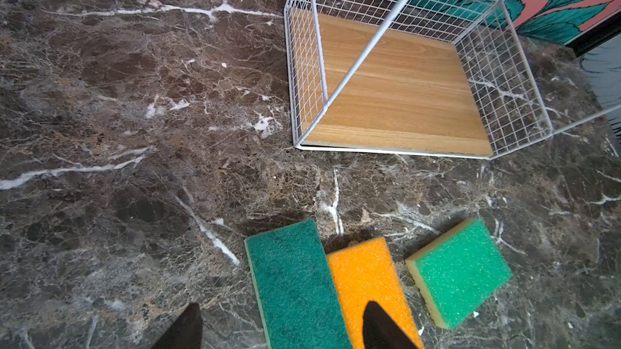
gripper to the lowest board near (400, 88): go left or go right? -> right
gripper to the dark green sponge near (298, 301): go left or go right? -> right
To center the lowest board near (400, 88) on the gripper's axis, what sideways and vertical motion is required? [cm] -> 17.2 right and 3.4 up
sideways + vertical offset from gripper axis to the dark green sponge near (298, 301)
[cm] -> 1.7 right and 10.2 down
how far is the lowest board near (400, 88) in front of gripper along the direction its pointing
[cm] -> 29.3
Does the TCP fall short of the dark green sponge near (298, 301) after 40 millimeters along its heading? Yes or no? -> yes
